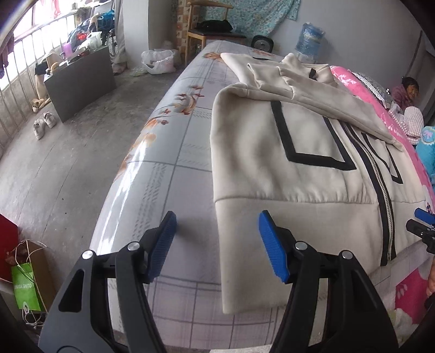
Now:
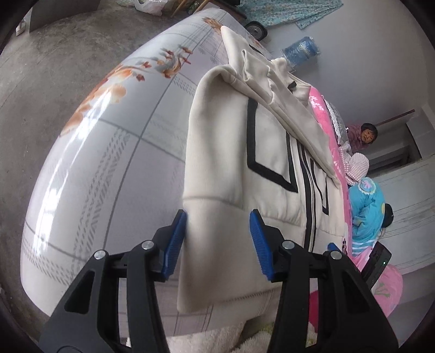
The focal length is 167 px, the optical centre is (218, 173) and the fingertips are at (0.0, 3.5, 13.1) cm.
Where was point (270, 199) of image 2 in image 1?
[323, 184]
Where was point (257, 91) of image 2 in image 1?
[275, 92]
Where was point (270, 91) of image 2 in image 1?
[288, 86]
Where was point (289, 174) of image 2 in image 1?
[341, 153]
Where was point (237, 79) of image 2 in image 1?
[250, 90]
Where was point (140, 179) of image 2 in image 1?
[181, 195]
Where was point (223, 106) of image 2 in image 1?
[243, 117]
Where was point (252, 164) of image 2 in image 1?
[294, 156]
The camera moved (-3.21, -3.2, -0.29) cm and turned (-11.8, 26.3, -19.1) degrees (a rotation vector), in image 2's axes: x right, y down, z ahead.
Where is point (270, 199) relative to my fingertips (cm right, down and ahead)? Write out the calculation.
Match in image 1: (323, 184)
Lens distortion: too large to triangulate
Estimated depth ≈ 19.2 cm
Right of the camera ≈ 6.2 cm
Down from the camera ≈ 3.1 cm
From the fingertips = (right, down, depth) − fingertips = (6.2, 3.1, 19.2) − (0.0, 3.5, 13.1) = (6.2, -0.4, 6.1) cm
Would closing now pinch that exact spot? no
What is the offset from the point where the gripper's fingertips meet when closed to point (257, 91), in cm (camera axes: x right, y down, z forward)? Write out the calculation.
Match in image 1: (275, 92)
Lens distortion: too large to triangulate
Estimated depth ≈ 24.7 cm
Right of the camera ≈ 6.3 cm
Down from the camera ≈ -13.5 cm
From the fingertips = (right, down, depth) − fingertips = (6.3, -13.5, 24.7) − (0.0, 3.5, 13.1) = (6.3, -17.0, 11.6) cm
Would closing now pinch that exact spot? no
